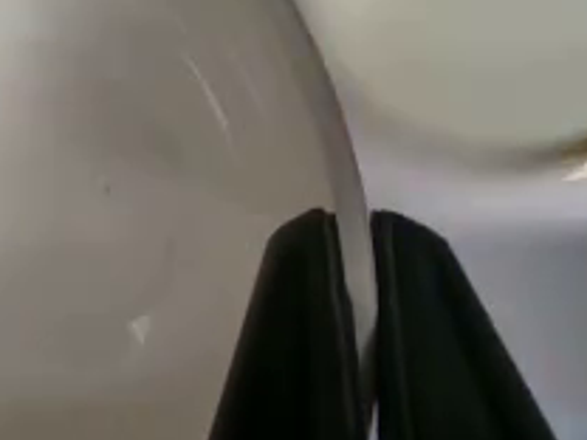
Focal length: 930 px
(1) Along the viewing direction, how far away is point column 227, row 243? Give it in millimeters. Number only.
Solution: 152
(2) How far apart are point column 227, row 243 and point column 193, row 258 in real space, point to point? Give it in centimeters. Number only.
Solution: 0.7
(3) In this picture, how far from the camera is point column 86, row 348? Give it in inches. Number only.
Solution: 6.4
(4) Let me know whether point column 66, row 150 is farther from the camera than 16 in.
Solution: No.
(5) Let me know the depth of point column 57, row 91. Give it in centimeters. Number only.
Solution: 16.1
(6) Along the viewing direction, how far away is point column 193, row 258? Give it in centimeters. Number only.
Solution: 15.5
